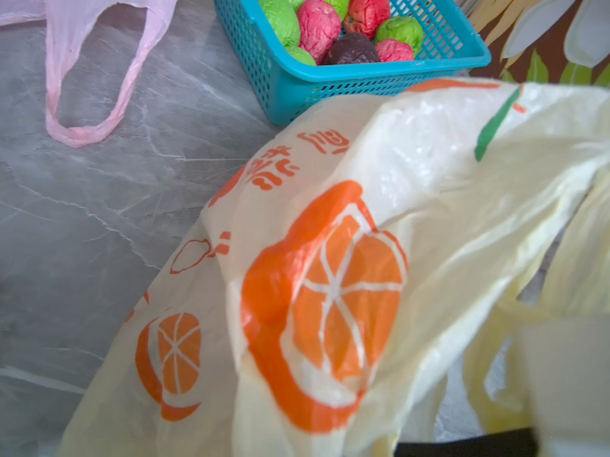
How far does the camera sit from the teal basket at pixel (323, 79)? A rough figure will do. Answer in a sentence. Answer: It's 0.22 m away.
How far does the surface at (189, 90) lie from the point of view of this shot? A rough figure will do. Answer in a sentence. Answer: That's 0.28 m.
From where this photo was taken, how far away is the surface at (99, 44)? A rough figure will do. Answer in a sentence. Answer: I'd estimate 0.26 m.
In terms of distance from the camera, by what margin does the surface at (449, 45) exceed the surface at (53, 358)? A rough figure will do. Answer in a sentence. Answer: Depth difference is 0.23 m.
